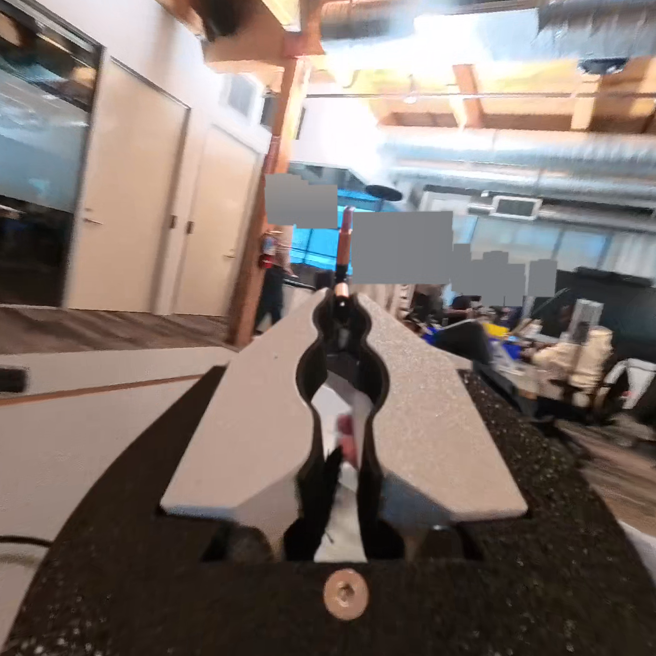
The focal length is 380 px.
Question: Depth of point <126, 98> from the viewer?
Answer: 3.78 meters

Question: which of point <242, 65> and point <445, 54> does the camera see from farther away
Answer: Point <242, 65>

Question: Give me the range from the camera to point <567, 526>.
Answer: 0.06 meters

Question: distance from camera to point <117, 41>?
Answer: 3.55 meters

